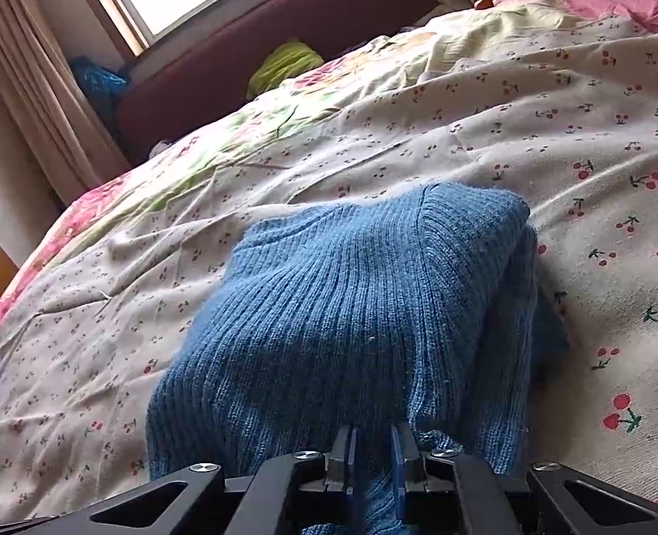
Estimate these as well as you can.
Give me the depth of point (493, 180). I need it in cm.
27.3cm
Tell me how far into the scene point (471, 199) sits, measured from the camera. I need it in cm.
19.5cm
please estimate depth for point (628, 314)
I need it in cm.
15.8cm
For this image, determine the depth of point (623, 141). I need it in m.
0.231m
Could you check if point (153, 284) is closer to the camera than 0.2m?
nope
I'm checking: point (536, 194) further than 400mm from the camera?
nope
